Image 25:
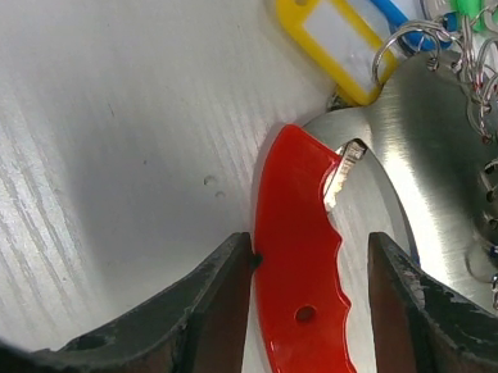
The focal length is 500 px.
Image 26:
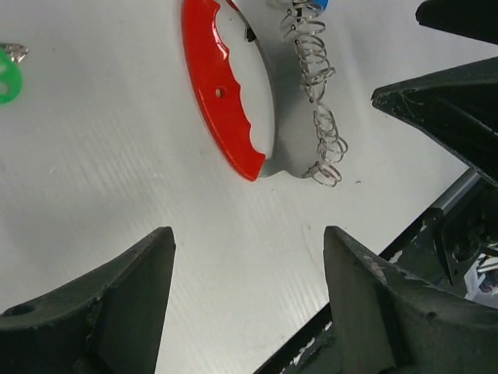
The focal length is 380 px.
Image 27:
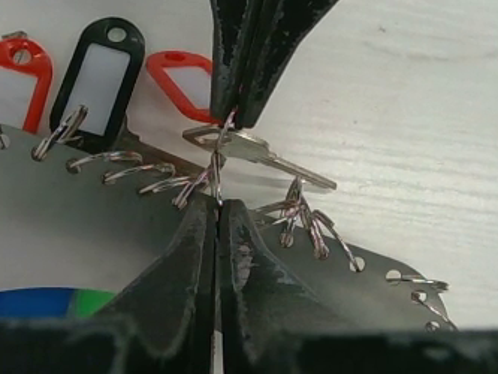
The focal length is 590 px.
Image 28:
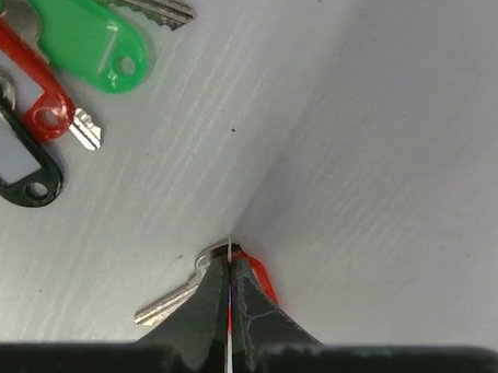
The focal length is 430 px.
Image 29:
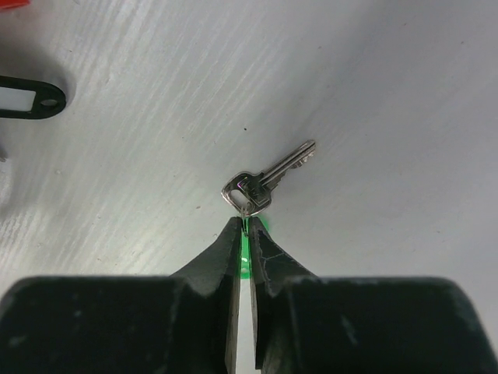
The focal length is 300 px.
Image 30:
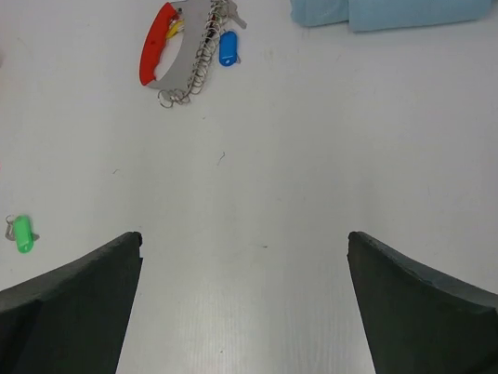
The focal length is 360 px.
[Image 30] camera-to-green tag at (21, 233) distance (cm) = 44.3
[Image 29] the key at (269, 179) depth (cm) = 15.3
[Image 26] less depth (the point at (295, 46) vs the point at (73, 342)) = point at (73, 342)
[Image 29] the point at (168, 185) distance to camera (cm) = 15.3
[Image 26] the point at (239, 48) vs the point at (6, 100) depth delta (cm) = 7.1
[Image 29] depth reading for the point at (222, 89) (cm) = 12.9
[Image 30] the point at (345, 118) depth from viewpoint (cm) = 37.8
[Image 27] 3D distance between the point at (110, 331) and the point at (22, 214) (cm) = 12.9
